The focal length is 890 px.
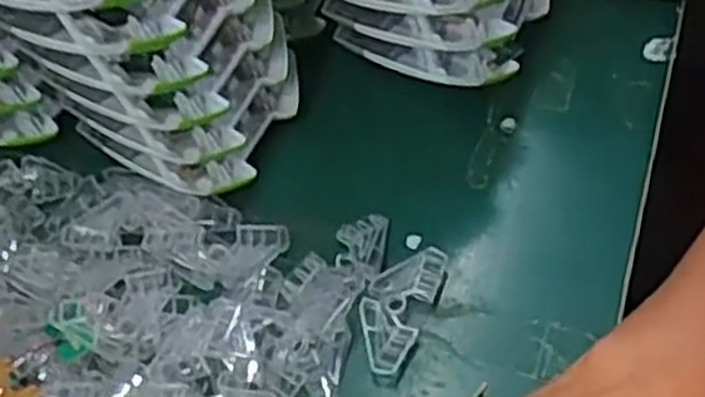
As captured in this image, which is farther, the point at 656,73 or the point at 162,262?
the point at 656,73

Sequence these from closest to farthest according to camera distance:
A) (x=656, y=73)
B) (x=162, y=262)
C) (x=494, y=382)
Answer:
(x=494, y=382), (x=162, y=262), (x=656, y=73)

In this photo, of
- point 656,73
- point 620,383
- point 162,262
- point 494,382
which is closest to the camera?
point 620,383

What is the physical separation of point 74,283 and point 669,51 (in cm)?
34.1

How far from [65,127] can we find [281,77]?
0.418 ft

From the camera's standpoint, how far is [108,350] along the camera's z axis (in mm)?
413

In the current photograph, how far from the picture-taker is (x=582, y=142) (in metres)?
0.473

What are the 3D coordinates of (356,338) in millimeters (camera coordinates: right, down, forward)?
(2, 66, 418)

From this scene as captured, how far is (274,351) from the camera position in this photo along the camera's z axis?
0.411m

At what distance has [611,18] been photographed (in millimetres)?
529

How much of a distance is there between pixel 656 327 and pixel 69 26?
27.0 centimetres

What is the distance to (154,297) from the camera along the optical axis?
0.431 m

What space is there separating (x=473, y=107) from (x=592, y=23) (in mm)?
101

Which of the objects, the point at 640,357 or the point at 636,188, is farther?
the point at 636,188

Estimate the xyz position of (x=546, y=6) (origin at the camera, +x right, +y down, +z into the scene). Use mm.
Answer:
(110, -108, 503)

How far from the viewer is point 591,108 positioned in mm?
486

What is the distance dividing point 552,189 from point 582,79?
0.076 metres

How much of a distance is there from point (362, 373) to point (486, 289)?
72 millimetres

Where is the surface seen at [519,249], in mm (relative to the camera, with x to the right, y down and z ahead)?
(83, 26, 443)

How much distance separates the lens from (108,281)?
437 millimetres

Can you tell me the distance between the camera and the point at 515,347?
1.341 feet

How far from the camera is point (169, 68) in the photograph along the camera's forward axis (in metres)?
0.420

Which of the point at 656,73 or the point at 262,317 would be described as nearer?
the point at 262,317
